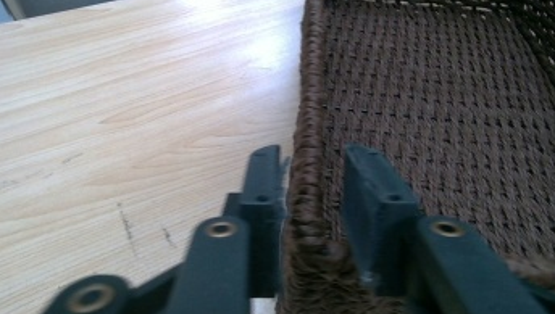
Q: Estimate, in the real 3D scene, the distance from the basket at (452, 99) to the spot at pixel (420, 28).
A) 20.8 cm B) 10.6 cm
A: B) 10.6 cm
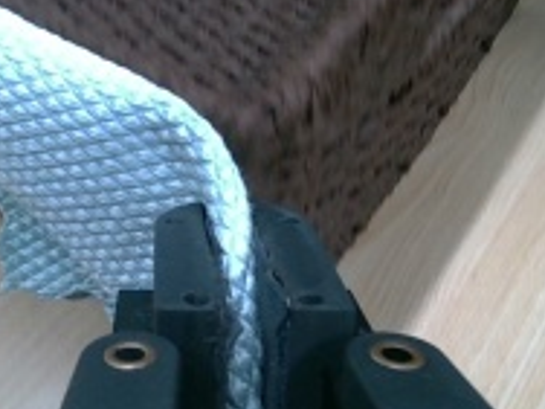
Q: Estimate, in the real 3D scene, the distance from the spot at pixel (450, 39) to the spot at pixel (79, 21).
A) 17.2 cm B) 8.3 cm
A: A) 17.2 cm
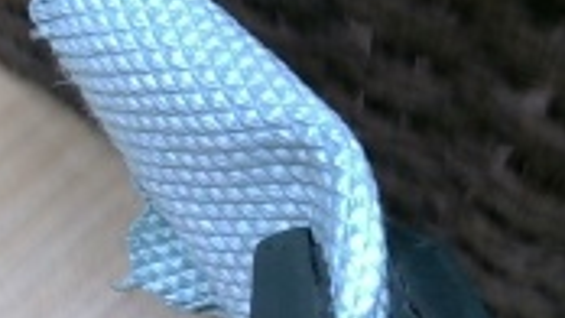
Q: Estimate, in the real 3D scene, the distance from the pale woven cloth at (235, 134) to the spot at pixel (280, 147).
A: 0.9 cm.
